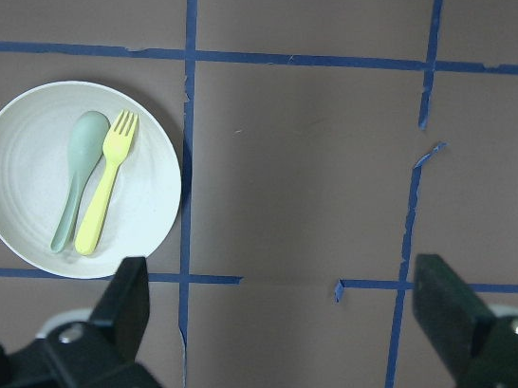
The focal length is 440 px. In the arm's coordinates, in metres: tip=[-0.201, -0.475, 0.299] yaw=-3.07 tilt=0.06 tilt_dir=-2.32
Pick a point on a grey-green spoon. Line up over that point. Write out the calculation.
Grey-green spoon: pixel (84, 151)
Where the gripper would land: (253, 148)
Gap right in the image ≈ -0.168 m
Gap up in the image ≈ 0.002 m
Image right, in the arm's axes = (cos(yaw), sin(yaw)) = (cos(-3.07), sin(-3.07)) = (-0.997, -0.072)
Image up, in the arm's axes = (-sin(yaw), cos(yaw)) = (0.072, -0.997)
Move = gap right · image right + gap up · image up = -0.168 · (-0.997, -0.072) + 0.002 · (0.072, -0.997) = (0.168, 0.010) m
New position = tip + move = (-0.201, -0.475) + (0.168, 0.010) = (-0.033, -0.465) m
Length of the move = √(0.168² + 0.010²) = 0.168 m
Lined up already (within 0.02 m)? 0.168 ≥ 0.02, so no
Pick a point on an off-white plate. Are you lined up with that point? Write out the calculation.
Off-white plate: pixel (22, 163)
Where the gripper would land: (253, 148)
Gap right in the image ≈ -0.238 m
Gap up in the image ≈ -0.012 m
Image right, in the arm's axes = (cos(yaw), sin(yaw)) = (cos(-3.07), sin(-3.07)) = (-0.997, -0.072)
Image up, in the arm's axes = (-sin(yaw), cos(yaw)) = (0.072, -0.997)
Move = gap right · image right + gap up · image up = -0.238 · (-0.997, -0.072) + (-0.012) · (0.072, -0.997) = (0.236, 0.029) m
New position = tip + move = (-0.201, -0.475) + (0.236, 0.029) = (0.035, -0.446) m
Length of the move = √(0.236² + 0.029²) = 0.238 m
Lined up (within 0.02 m)? 0.238 ≥ 0.02, so no
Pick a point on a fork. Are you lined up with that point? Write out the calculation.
Fork: pixel (117, 144)
Where the gripper would land: (253, 148)
Gap right in the image ≈ -0.136 m
Gap up in the image ≈ 0.008 m
Image right, in the arm's axes = (cos(yaw), sin(yaw)) = (cos(-3.07), sin(-3.07)) = (-0.997, -0.072)
Image up, in the arm's axes = (-sin(yaw), cos(yaw)) = (0.072, -0.997)
Move = gap right · image right + gap up · image up = -0.136 · (-0.997, -0.072) + 0.008 · (0.072, -0.997) = (0.136, 0.002) m
New position = tip + move = (-0.201, -0.475) + (0.136, 0.002) = (-0.065, -0.473) m
Length of the move = √(0.136² + 0.002²) = 0.136 m
Lined up (within 0.02 m)? 0.136 ≥ 0.02, so no
